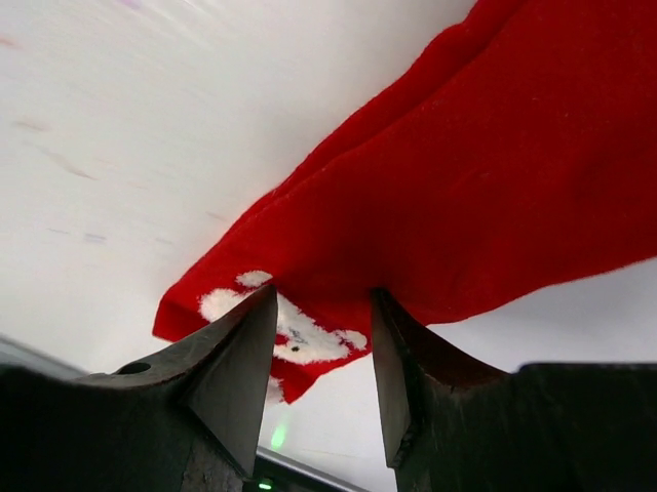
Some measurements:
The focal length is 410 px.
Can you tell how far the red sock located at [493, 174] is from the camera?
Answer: 9.6 cm.
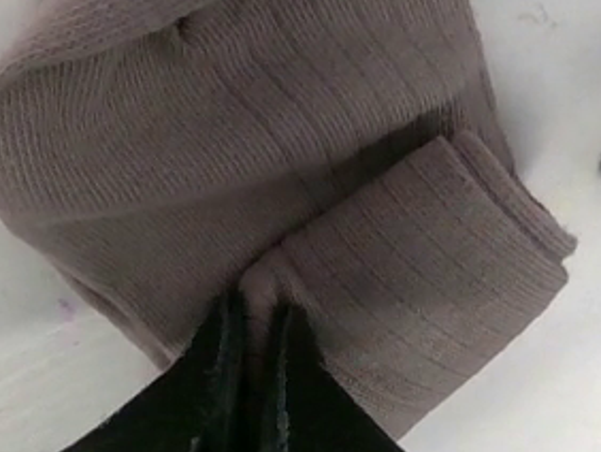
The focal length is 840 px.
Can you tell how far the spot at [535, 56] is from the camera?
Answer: 16.3 cm.
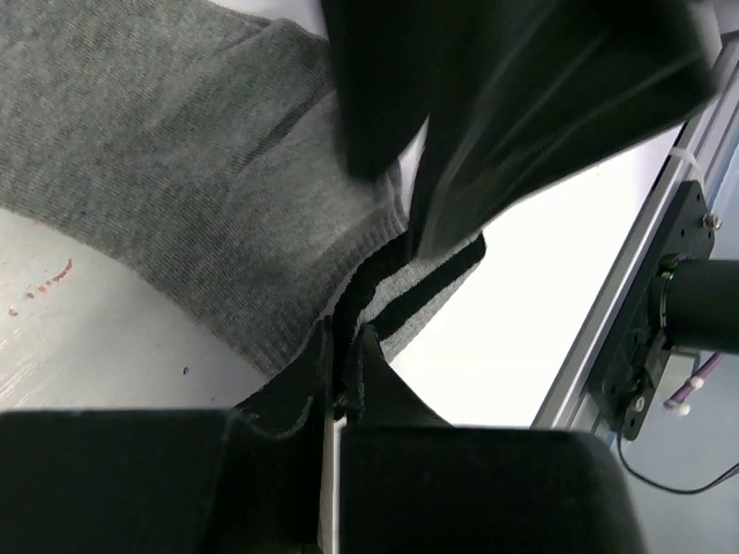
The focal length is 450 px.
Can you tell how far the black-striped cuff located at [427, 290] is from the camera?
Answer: 15.9 cm.
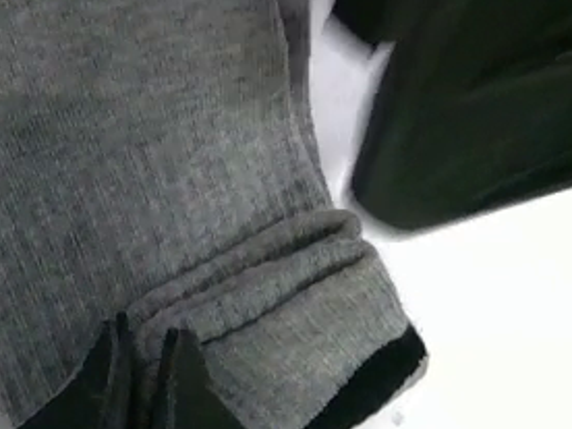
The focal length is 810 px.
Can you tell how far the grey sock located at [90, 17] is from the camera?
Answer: 14.5 cm.
